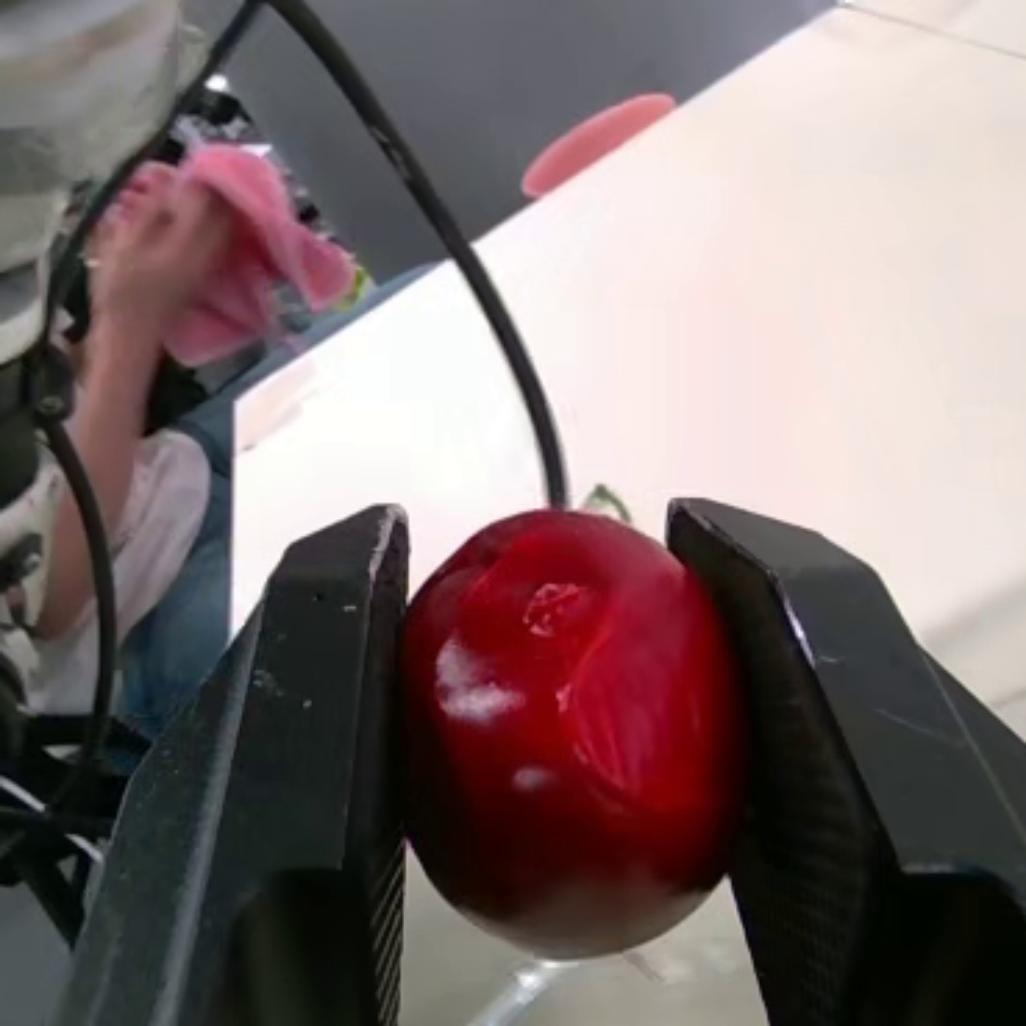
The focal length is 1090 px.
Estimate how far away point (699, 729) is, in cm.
7.3
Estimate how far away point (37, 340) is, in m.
0.24
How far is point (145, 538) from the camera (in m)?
0.81
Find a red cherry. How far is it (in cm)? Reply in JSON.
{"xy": [571, 690], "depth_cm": 7.2}
